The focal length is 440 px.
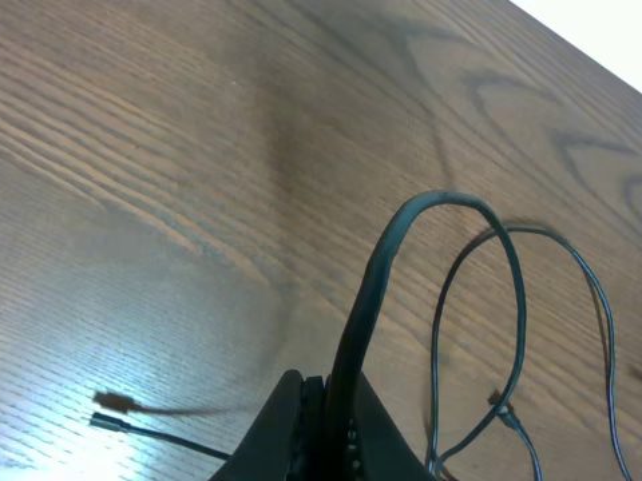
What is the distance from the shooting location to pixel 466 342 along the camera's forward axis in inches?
15.44

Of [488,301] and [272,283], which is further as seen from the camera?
[488,301]

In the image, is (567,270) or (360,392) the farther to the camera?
(567,270)

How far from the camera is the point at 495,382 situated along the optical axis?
39.7cm

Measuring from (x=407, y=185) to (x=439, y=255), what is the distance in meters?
0.07

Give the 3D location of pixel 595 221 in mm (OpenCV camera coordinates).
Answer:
(280, -20, 437)

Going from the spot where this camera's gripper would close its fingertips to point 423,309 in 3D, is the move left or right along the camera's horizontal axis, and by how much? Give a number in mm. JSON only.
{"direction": "right", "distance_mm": 91}

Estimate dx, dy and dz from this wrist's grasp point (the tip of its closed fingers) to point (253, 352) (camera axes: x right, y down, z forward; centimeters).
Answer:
(-5.3, 5.5, 24.9)

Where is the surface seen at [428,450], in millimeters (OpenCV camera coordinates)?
(94, 184, 377)

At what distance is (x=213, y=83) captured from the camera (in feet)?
1.15

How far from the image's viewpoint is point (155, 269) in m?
0.33

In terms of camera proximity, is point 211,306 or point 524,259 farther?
point 524,259

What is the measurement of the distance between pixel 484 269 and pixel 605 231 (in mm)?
149

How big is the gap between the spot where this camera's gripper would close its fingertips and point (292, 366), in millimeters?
266

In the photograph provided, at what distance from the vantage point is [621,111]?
17.88 inches

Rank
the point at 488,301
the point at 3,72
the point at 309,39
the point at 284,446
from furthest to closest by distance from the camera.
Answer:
the point at 488,301 → the point at 309,39 → the point at 3,72 → the point at 284,446

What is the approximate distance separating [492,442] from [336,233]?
9.50 inches

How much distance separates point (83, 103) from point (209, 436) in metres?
0.27

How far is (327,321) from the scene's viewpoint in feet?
1.18

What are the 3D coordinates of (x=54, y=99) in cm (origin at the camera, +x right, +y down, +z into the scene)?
(-19.7, -10.4, 31.9)

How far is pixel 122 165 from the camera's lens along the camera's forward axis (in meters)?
0.33

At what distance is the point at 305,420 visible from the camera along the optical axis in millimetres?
79

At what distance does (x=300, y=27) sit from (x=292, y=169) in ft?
0.41

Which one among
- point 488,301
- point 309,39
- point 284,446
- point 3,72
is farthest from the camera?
point 488,301

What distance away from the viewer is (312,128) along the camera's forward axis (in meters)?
0.37

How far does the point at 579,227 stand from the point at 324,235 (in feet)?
0.87

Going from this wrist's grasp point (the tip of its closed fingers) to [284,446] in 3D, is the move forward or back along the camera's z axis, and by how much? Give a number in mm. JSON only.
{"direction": "back", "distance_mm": 33}
